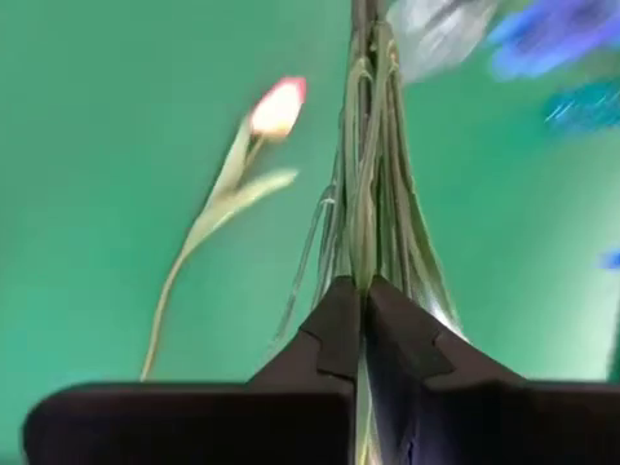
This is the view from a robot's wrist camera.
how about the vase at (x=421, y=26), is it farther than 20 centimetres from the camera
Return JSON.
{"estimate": true}
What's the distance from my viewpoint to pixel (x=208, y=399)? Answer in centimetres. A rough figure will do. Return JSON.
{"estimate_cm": 3}
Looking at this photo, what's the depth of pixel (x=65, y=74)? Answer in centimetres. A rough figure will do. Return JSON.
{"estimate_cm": 31}
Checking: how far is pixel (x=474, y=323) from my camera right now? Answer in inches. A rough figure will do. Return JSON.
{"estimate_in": 17}
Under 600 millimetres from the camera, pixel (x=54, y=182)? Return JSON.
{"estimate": true}
